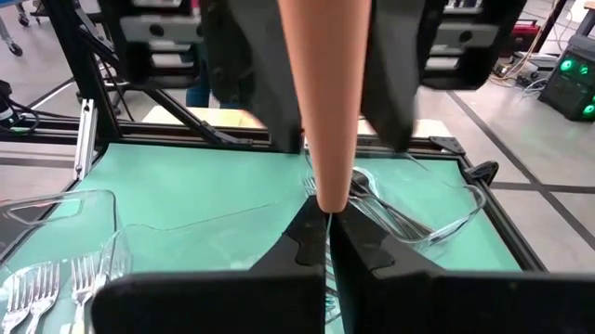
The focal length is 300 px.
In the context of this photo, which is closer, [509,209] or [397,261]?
[397,261]

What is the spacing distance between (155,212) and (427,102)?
271.2cm

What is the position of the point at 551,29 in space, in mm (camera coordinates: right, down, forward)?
(2714, -1492, 3195)

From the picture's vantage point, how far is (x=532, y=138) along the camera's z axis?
2.303 meters

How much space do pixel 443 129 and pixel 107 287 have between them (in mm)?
792

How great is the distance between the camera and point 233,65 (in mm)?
130

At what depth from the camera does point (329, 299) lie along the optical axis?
38.4cm

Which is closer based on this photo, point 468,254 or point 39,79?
point 468,254

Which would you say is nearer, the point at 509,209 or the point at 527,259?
the point at 527,259

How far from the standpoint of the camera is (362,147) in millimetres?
636

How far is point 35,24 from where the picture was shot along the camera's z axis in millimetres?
3657

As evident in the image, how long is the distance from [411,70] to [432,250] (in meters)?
0.422

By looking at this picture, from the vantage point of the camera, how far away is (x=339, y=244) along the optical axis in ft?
0.282

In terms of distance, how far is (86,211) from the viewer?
1.592ft

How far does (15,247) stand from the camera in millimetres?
424

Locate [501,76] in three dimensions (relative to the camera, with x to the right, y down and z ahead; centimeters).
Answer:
(217.7, -98.5, 319.3)

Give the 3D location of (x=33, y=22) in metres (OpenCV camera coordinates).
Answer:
(-3.286, -1.810, 3.708)

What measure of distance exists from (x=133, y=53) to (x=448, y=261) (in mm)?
466

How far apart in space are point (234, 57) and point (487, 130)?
2.716 m

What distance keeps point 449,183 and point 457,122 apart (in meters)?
2.177

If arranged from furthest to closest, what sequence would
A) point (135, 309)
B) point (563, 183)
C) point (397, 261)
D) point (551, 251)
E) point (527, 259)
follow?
1. point (563, 183)
2. point (551, 251)
3. point (527, 259)
4. point (397, 261)
5. point (135, 309)

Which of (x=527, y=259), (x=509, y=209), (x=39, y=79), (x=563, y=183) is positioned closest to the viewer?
(x=527, y=259)

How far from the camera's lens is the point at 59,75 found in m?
2.590
